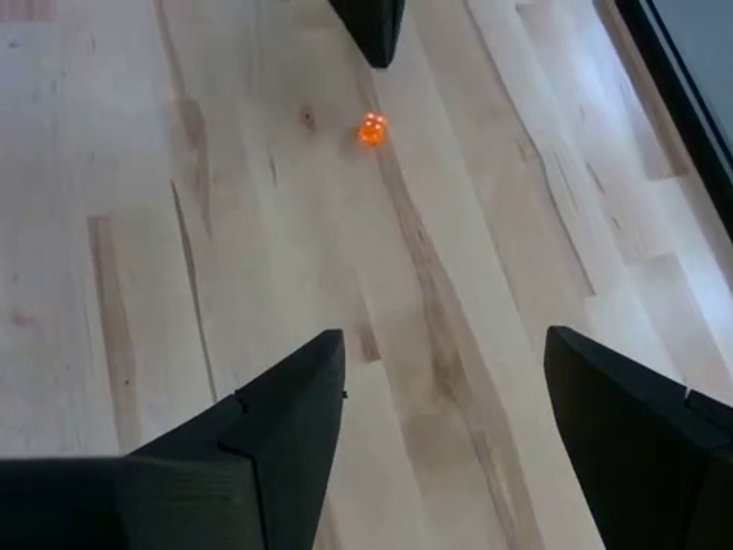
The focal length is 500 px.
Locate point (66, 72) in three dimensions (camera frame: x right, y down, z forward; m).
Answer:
(-0.171, -0.116, 0.297)

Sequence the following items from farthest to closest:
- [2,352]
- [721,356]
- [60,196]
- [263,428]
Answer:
[721,356]
[60,196]
[2,352]
[263,428]

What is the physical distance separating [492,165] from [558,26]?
0.148 metres

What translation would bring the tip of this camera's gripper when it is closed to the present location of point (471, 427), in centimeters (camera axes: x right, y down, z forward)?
(3.7, 6.5, 16.1)

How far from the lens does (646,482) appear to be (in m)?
0.071

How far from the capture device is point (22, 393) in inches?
9.56

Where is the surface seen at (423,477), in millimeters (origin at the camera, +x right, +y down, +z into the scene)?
(30, 105, 257)

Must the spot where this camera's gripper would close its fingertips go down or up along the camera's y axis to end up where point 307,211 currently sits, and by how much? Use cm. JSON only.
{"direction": "up", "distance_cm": 5.5}

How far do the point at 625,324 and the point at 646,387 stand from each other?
258 mm

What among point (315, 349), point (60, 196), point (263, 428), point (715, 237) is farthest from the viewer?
point (715, 237)

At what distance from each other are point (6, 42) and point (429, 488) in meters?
0.340

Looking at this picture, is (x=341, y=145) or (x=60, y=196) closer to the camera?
(x=60, y=196)

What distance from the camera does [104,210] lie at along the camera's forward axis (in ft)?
0.904

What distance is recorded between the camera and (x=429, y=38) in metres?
0.350

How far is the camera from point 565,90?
35.6cm

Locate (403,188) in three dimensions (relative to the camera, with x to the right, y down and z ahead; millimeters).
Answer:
(24, -54, 309)

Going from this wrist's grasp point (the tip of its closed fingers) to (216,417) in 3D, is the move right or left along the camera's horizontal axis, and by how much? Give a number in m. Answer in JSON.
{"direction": "left", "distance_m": 0.040}

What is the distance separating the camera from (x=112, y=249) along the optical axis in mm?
270

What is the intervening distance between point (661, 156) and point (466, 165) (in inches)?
6.24

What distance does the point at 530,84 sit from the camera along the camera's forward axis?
1.155 ft

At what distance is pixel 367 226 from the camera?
0.973 feet

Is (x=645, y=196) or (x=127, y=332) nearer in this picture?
(x=127, y=332)

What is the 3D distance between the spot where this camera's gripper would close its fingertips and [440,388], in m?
0.172

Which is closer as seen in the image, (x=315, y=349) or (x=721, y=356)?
(x=315, y=349)

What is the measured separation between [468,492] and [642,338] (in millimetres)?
149

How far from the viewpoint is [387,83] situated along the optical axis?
331 mm

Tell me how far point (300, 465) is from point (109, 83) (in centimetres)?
29.8
